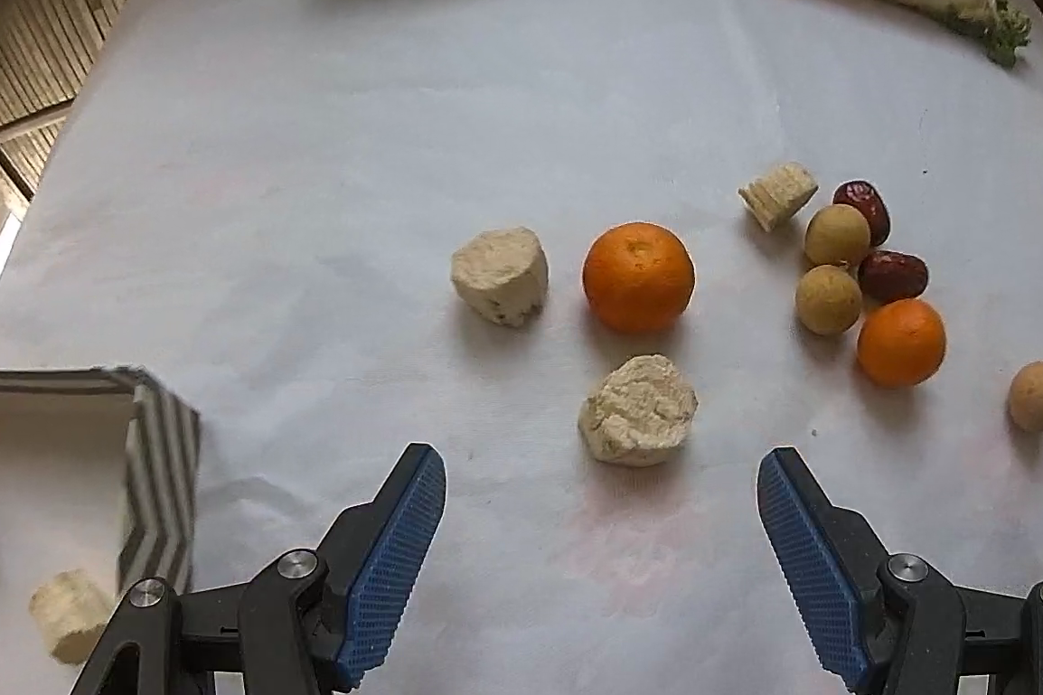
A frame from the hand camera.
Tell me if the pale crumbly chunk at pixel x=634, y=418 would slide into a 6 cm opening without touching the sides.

Yes

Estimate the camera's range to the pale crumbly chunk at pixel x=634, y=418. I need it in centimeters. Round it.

15 cm

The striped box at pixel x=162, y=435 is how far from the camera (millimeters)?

118 mm

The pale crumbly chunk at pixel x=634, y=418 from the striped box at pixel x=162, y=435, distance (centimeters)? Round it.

13 cm

